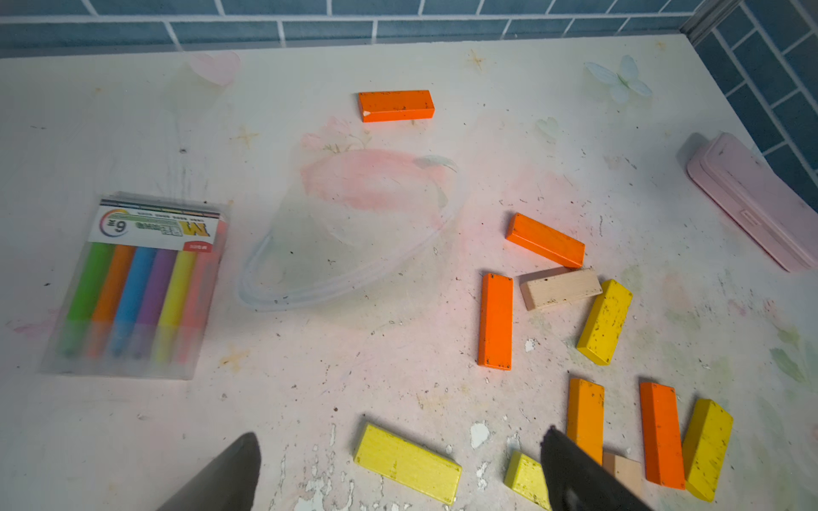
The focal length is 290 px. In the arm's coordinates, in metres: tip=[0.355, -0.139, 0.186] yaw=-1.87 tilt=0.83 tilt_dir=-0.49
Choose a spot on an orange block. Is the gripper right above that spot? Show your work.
Orange block: at (532, 235)
Where the gripper would land: (361, 398)
Offset right in the image ≈ 0.181 m
Offset up in the image ≈ 0.155 m
Image right, in the arm's axes = (cos(yaw), sin(yaw)) = (cos(-1.87), sin(-1.87)) = (-0.295, -0.956)
Image up, in the arm's axes = (-sin(yaw), cos(yaw)) = (0.956, -0.295)
Move = offset right · image right + offset up · image up = 0.181 · (-0.295, -0.956) + 0.155 · (0.956, -0.295) = (0.095, -0.219) m
Goal = tip + move = (0.355, -0.139) + (0.095, -0.219) = (0.450, -0.358) m
Distance to move = √(0.095² + (-0.219)²) = 0.239 m
Lined up (within 0.02 m)? 0.239 ≥ 0.02, so no
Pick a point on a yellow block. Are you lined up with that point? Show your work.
Yellow block: at (387, 455)
Where the gripper would land: (361, 398)
Offset right in the image ≈ 0.022 m
Offset up in the image ≈ -0.040 m
Image right, in the arm's axes = (cos(yaw), sin(yaw)) = (cos(-1.87), sin(-1.87)) = (-0.295, -0.956)
Image up, in the arm's axes = (-sin(yaw), cos(yaw)) = (0.956, -0.295)
Move = offset right · image right + offset up · image up = 0.022 · (-0.295, -0.956) + (-0.040) · (0.956, -0.295) = (-0.045, -0.009) m
Goal = tip + move = (0.355, -0.139) + (-0.045, -0.009) = (0.310, -0.148) m
Distance to move = √((-0.045)² + (-0.009)²) = 0.046 m
Lined up (within 0.02 m)? 0.046 ≥ 0.02, so no
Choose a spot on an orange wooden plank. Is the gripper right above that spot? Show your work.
Orange wooden plank: at (660, 414)
Where the gripper would land: (361, 398)
Offset right in the image ≈ 0.303 m
Offset up in the image ≈ -0.018 m
Image right, in the arm's axes = (cos(yaw), sin(yaw)) = (cos(-1.87), sin(-1.87)) = (-0.295, -0.956)
Image up, in the arm's axes = (-sin(yaw), cos(yaw)) = (0.956, -0.295)
Move = offset right · image right + offset up · image up = 0.303 · (-0.295, -0.956) + (-0.018) · (0.956, -0.295) = (-0.107, -0.284) m
Goal = tip + move = (0.355, -0.139) + (-0.107, -0.284) = (0.248, -0.423) m
Distance to move = √((-0.107)² + (-0.284)²) = 0.303 m
Lined up (within 0.02 m)? 0.303 ≥ 0.02, so no
